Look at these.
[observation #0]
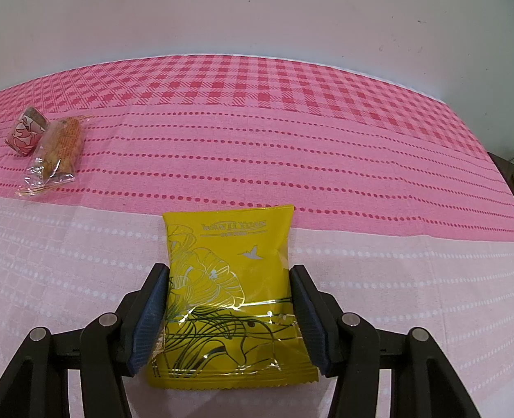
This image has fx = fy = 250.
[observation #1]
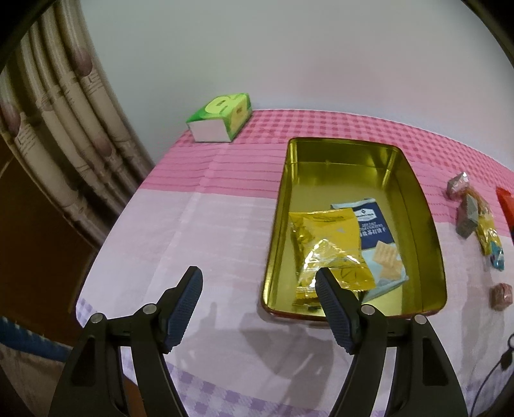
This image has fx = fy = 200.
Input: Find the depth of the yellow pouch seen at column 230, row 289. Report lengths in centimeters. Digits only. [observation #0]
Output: 10.2
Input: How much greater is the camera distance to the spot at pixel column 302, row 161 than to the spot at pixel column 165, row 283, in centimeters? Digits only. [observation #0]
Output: 8.7
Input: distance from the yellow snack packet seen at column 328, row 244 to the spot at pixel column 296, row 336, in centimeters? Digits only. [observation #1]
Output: 9.4
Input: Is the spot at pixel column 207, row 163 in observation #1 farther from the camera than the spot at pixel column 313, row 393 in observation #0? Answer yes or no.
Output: Yes
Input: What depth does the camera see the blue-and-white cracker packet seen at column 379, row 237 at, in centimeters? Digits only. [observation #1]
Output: 18.6
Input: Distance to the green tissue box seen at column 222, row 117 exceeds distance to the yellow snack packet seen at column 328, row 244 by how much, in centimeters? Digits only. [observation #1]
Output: 16.5
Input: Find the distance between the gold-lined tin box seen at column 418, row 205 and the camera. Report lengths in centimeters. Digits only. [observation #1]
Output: 18.2
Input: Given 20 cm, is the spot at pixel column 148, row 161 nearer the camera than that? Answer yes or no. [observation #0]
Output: Yes
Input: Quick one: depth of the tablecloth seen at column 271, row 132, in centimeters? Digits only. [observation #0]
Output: 20.4
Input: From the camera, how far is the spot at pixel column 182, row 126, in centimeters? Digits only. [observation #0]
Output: 20.0
